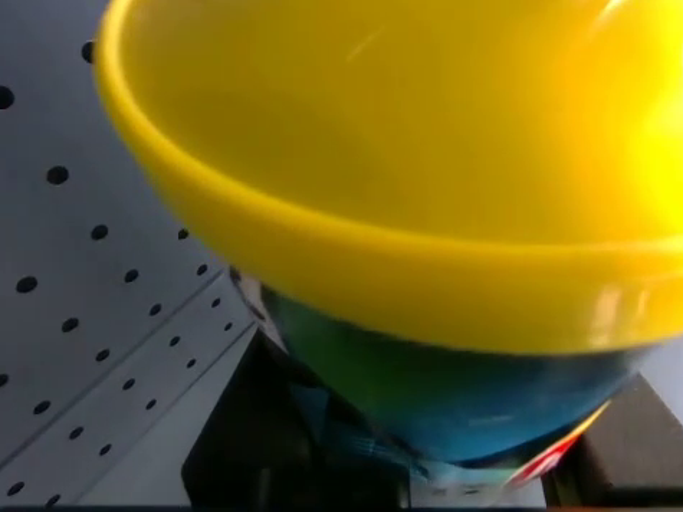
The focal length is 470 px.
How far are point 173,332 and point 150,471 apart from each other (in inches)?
2.53

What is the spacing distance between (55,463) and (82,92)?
159mm

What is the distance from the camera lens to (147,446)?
0.232 metres

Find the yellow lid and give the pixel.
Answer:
(457, 168)

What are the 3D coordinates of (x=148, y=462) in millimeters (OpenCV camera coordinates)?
(-90, 98, 227)

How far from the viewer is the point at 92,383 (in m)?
0.215

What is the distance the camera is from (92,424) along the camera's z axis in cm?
22.2

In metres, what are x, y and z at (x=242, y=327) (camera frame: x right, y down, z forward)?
(-0.054, 0.040, 0.267)

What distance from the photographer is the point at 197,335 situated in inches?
9.79

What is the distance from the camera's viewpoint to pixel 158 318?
0.228 m

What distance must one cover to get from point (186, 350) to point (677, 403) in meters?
0.245

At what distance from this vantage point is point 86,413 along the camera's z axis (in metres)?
0.218

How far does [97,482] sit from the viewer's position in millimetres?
226

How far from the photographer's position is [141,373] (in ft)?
0.763
